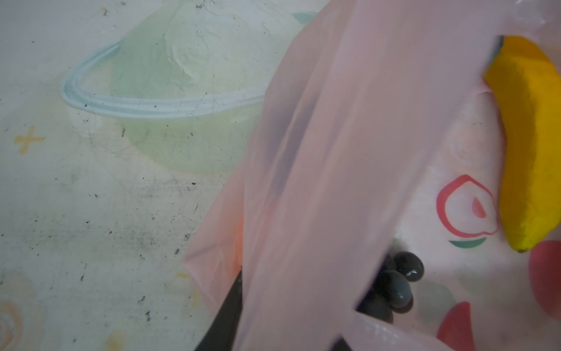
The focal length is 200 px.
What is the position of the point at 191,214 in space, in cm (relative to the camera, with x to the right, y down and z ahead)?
(-6.4, 3.3, 15.5)

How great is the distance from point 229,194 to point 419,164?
159 millimetres

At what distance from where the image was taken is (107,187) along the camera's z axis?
0.16 metres

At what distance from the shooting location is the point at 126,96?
183 mm

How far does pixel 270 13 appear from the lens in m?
0.21

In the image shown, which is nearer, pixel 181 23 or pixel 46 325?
pixel 46 325

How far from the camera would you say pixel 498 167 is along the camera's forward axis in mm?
166

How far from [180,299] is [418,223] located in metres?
0.18

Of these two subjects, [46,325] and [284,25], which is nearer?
[46,325]

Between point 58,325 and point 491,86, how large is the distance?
0.39 meters

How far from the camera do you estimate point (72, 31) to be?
20.3cm

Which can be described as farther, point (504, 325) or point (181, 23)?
point (181, 23)

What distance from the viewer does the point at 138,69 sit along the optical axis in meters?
0.19

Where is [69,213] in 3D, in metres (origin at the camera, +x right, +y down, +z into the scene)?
(-0.159, 0.032, 0.154)

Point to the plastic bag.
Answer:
(334,152)

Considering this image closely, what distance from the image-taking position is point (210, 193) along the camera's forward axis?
0.523 ft

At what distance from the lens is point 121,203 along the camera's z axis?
0.16 metres

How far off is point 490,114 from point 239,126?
229 millimetres
